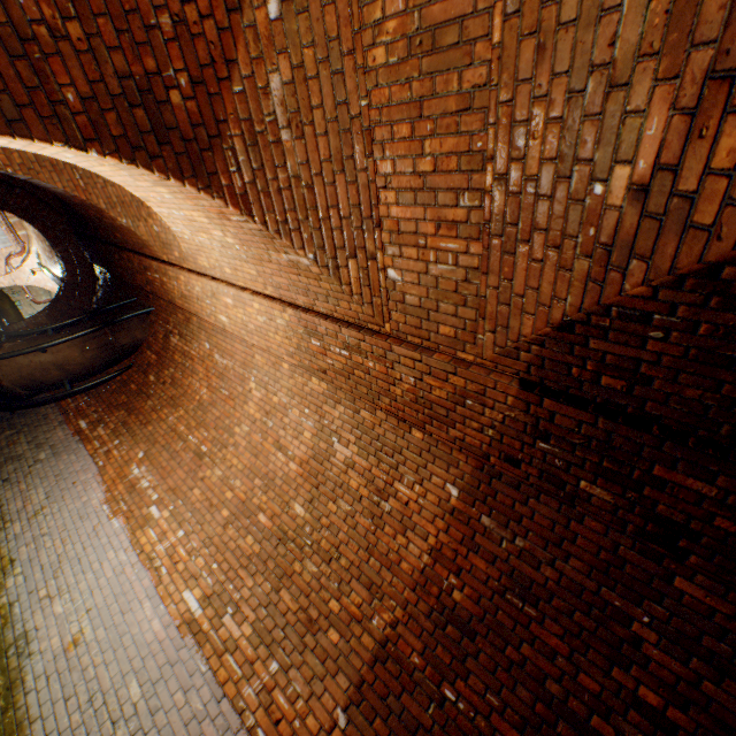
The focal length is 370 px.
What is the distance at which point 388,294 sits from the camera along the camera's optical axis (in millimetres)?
2994

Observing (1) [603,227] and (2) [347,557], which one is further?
(2) [347,557]

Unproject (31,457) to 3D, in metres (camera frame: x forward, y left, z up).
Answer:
(6.64, 6.07, -1.61)

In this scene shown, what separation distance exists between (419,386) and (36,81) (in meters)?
3.34

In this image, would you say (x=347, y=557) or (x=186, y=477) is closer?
(x=347, y=557)

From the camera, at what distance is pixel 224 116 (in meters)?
2.62

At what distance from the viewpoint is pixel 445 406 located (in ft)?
9.81

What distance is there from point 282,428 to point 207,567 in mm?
1856

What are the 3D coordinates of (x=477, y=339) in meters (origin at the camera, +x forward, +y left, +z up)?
(2.59, -0.77, 0.20)

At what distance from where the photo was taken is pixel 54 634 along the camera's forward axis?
407cm

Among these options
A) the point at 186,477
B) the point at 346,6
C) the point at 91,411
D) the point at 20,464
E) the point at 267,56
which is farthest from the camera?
the point at 91,411

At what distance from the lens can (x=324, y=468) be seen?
14.7 ft

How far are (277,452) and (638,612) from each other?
13.1 ft

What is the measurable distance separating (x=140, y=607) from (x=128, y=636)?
0.92 feet

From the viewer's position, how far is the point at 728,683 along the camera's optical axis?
2225 mm

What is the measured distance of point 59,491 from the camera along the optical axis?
19.2ft

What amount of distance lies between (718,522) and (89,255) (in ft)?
43.8

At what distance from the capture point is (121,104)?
100 inches

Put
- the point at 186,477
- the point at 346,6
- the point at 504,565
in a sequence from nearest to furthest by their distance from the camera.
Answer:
the point at 346,6 < the point at 504,565 < the point at 186,477

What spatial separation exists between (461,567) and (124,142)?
4.35 metres

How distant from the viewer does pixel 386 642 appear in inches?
134

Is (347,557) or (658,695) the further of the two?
(347,557)

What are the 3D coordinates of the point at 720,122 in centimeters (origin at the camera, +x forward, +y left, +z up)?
(107, -103, 72)
